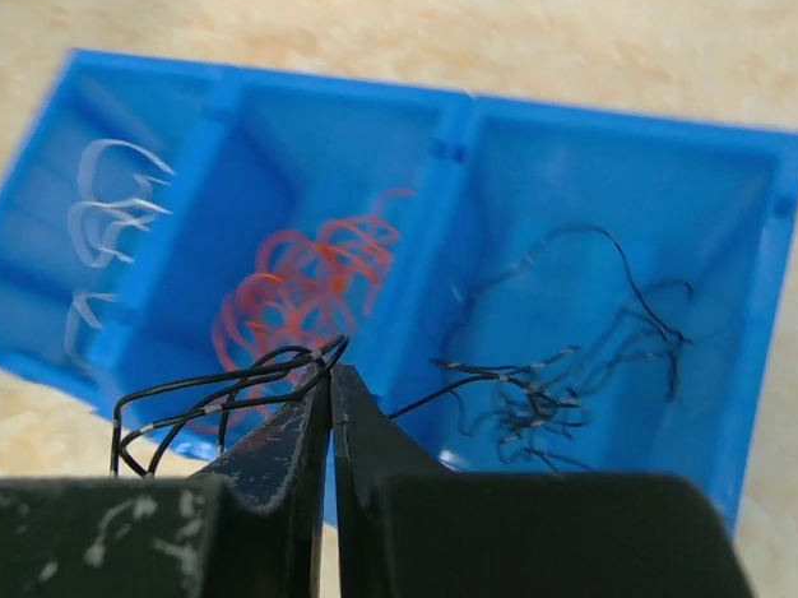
Euclidean distance, fingertips → the blue bin located at (182, 157)? -> ~24 cm.
